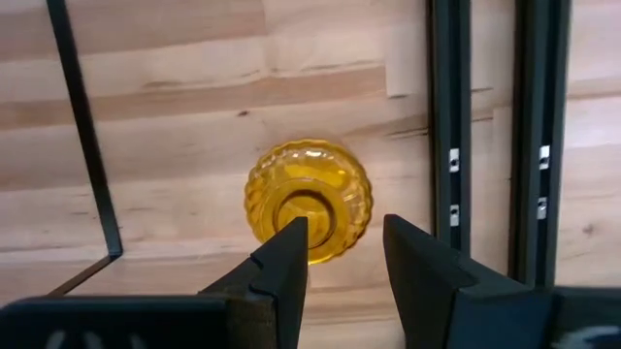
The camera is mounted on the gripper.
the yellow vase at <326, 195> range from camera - 5.3 inches
